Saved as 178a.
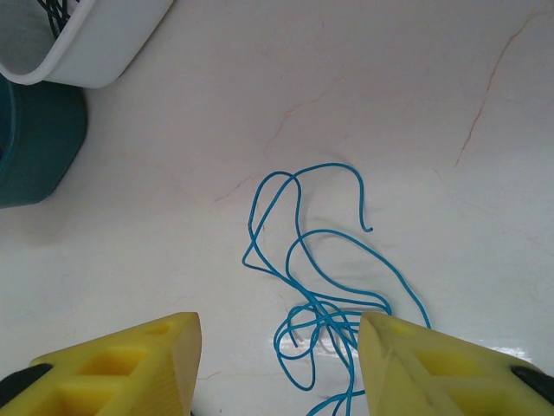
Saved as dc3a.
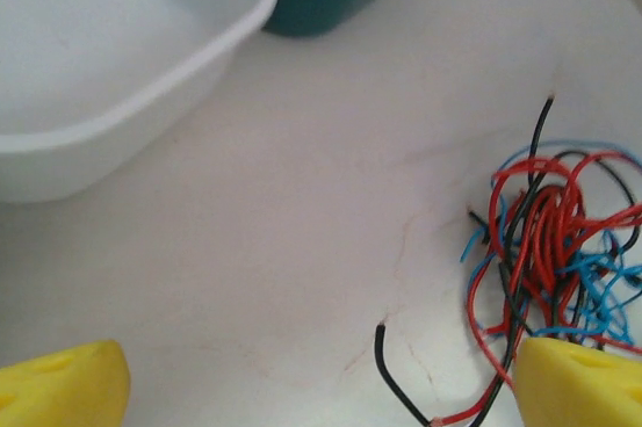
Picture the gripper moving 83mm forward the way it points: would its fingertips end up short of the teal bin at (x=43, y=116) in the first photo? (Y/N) Y
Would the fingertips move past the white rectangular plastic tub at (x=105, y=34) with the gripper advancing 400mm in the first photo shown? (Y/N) Y
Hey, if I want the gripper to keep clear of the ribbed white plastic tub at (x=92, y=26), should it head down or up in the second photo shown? Down
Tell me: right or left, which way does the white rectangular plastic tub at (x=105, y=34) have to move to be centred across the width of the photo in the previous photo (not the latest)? Right
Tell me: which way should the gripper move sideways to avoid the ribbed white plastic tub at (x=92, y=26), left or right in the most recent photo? Right
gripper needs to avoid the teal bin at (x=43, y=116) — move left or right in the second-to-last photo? Right
